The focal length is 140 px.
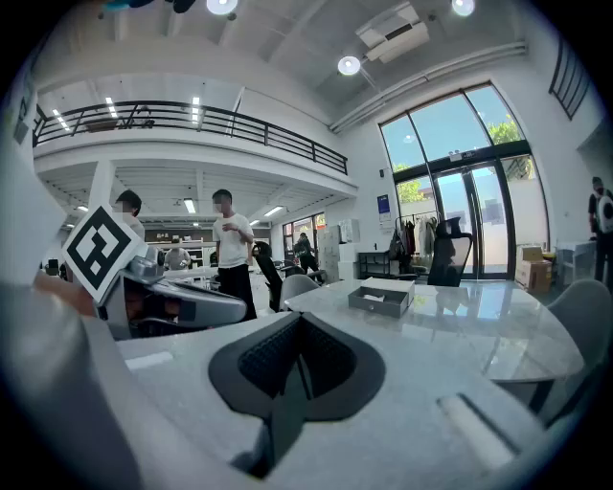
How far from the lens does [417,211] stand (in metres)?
2.922

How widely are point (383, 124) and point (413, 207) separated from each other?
2672 millimetres

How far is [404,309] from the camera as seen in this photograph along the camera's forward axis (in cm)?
47.5

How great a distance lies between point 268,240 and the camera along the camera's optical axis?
630.3 cm

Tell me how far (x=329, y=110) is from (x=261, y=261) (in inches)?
199.76

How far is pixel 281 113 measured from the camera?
2.982m

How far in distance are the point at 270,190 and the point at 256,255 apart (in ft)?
9.812

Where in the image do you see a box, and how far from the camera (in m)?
(384, 296), 0.604 m

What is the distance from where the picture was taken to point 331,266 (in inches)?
165.25

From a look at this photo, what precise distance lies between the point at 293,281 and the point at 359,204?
11.608 ft

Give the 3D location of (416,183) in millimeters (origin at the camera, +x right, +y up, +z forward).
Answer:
(2730, 1458, 2891)

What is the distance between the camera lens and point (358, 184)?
3906 mm

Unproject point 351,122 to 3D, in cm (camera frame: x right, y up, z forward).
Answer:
(146.6, 372.6, 362.7)

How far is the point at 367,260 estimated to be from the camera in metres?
3.584

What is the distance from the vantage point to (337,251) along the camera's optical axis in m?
4.033

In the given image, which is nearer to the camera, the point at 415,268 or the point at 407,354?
the point at 407,354

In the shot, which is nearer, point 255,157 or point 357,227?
point 255,157
